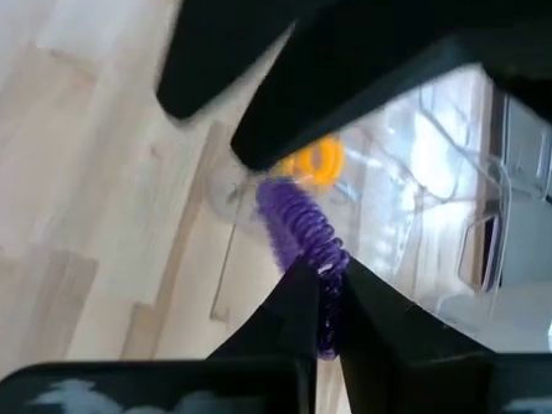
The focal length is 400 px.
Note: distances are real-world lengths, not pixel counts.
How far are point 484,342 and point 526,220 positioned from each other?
2.353m

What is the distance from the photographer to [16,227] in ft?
0.830

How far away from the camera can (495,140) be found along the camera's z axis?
0.579 meters

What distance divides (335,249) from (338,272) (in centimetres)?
1.1

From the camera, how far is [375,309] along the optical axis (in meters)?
0.074

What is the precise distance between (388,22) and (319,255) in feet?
0.188

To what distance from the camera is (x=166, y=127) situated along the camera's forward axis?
0.315m

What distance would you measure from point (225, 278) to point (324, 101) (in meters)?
0.251

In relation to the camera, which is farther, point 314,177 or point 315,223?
point 314,177

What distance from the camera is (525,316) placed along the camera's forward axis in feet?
1.139

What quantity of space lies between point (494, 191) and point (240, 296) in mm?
416

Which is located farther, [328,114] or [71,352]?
[71,352]

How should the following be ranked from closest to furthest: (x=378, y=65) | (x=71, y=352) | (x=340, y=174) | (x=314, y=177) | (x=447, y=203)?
(x=378, y=65)
(x=71, y=352)
(x=314, y=177)
(x=340, y=174)
(x=447, y=203)

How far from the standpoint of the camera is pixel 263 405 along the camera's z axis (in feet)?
0.117

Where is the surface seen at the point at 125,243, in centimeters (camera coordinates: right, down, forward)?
(-10.5, 2.6, 28.7)

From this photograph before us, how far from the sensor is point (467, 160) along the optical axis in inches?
21.25

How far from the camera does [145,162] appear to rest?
11.91 inches

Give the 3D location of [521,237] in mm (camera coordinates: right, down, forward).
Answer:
(1426, 176, 2267)

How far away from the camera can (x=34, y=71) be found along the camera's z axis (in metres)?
0.271

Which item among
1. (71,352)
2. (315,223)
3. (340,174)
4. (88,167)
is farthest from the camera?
(340,174)

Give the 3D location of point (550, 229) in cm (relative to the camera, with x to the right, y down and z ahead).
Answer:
(174.3, 14.6, 247.2)

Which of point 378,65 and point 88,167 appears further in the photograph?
point 88,167

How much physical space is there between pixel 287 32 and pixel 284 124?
2.6cm
